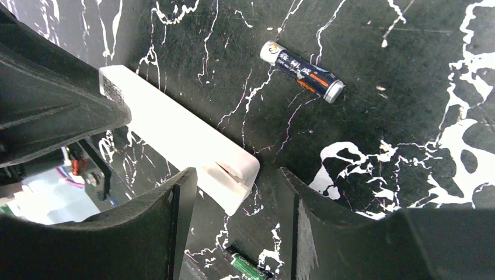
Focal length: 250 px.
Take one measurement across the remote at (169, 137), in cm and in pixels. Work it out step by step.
Actual size ≈ 3.9 cm
Edge pixels: (157, 152), (191, 112)
Size in the image = √((191 − 157)² + (152 − 112)²) = 52 px
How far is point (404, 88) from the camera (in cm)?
10.1
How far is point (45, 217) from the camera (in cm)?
62.9
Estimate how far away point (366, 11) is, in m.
0.099
